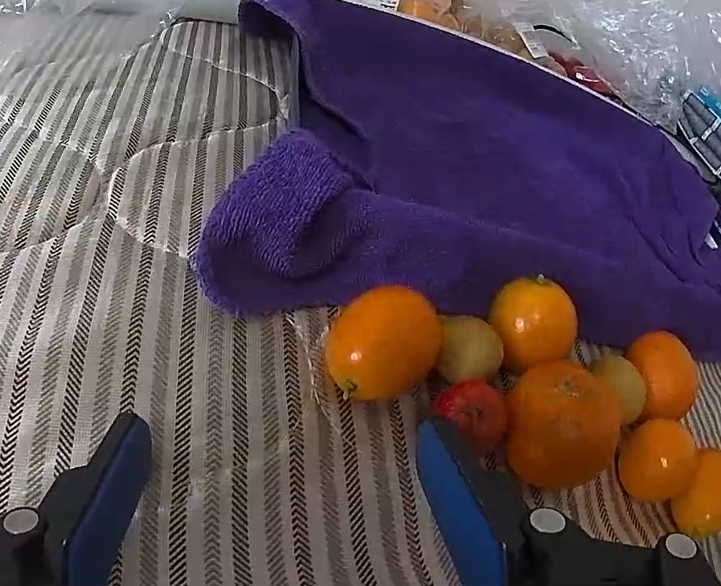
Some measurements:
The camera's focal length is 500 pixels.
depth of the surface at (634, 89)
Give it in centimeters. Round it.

~38 centimeters

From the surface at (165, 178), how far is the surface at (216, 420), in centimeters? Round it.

~10 centimeters

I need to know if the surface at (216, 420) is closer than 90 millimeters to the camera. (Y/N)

N

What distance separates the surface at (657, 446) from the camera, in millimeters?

~148 millimeters

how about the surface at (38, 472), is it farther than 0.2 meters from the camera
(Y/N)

N

